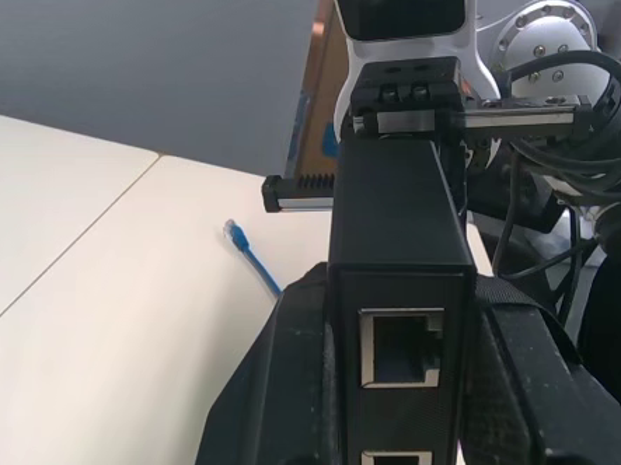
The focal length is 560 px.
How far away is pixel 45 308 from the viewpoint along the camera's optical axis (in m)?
0.403

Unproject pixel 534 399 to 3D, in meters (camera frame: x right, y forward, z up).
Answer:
(0.026, 0.061, -0.019)

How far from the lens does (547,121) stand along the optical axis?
179 millimetres

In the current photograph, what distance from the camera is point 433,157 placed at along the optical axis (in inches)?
4.73

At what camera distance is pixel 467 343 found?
3.15 inches

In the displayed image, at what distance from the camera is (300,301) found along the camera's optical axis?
0.270 ft

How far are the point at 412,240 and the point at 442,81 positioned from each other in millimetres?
115

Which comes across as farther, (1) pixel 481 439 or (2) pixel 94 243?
(2) pixel 94 243

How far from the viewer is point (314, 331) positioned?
7.5 cm

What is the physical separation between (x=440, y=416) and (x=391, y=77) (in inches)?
5.33

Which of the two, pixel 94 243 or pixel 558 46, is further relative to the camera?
pixel 94 243

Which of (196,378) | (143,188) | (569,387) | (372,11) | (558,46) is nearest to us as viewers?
(569,387)

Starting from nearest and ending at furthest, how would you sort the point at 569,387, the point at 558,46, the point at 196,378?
the point at 569,387 → the point at 558,46 → the point at 196,378

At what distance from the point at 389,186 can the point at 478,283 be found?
0.029 m

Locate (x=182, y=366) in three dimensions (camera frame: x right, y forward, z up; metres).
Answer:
(-0.086, 0.379, -0.091)

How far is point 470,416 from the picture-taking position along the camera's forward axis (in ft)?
0.261

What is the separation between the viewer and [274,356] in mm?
71

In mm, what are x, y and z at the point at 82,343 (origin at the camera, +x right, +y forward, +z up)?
(-153, 379, -75)

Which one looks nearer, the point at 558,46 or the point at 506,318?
the point at 506,318

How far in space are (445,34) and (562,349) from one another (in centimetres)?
14.3

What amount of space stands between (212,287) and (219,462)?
40.9 cm

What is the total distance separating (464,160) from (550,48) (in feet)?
0.360

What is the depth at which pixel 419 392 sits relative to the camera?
0.083 metres
